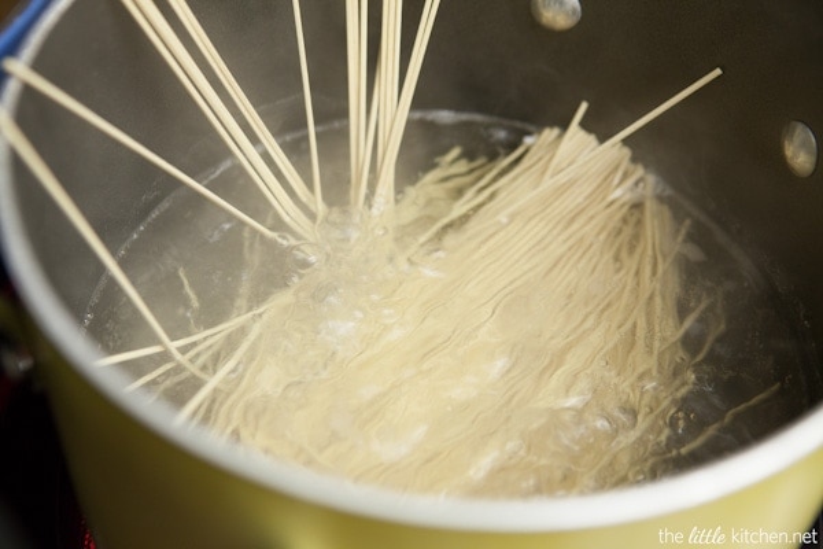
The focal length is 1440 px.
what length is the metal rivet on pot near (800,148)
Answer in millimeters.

18 mm.

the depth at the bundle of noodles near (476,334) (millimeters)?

442 mm.

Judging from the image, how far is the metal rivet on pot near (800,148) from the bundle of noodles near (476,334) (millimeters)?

125 mm.

